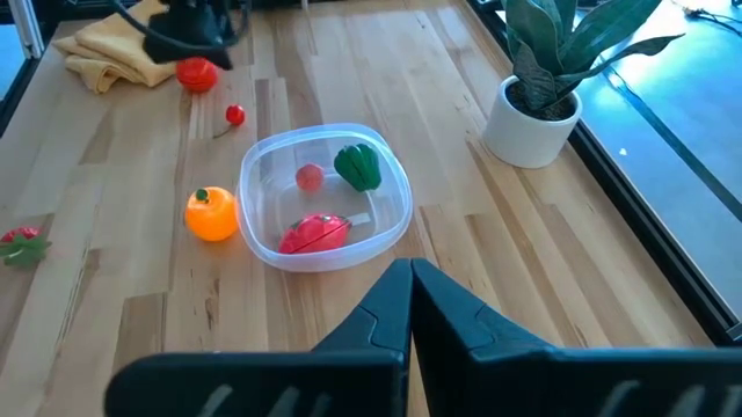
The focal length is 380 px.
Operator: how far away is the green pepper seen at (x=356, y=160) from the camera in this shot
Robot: Approximately 414 mm.
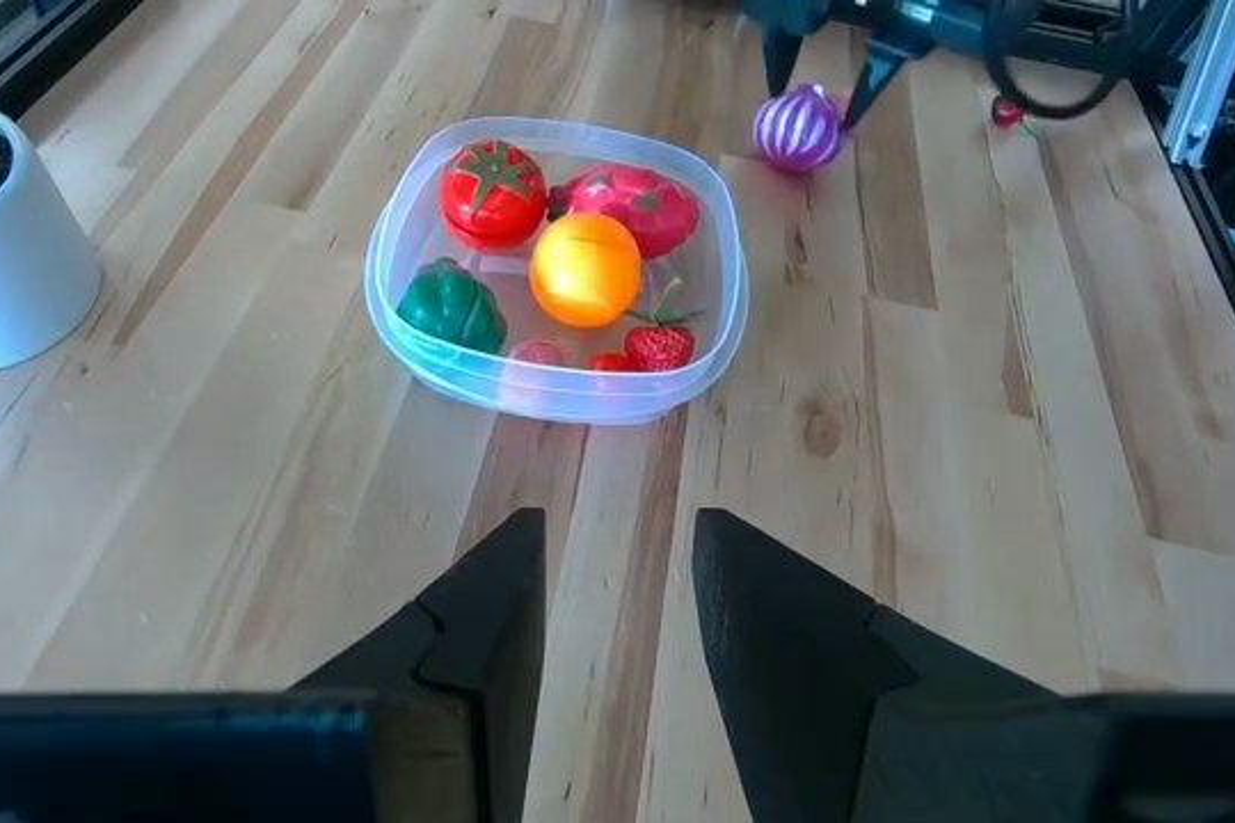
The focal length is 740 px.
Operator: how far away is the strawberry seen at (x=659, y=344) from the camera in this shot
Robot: Approximately 325 mm.
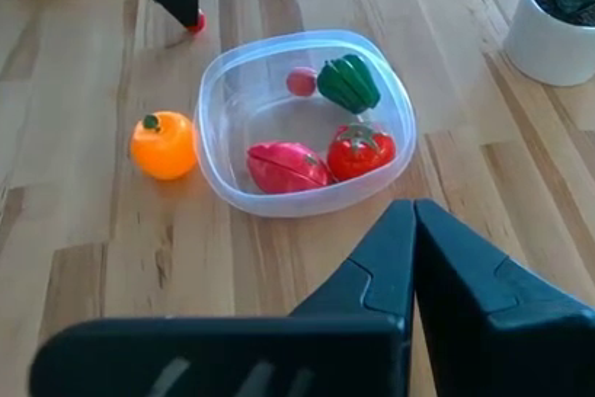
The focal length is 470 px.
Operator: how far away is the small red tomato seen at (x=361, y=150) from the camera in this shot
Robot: Approximately 379 mm.
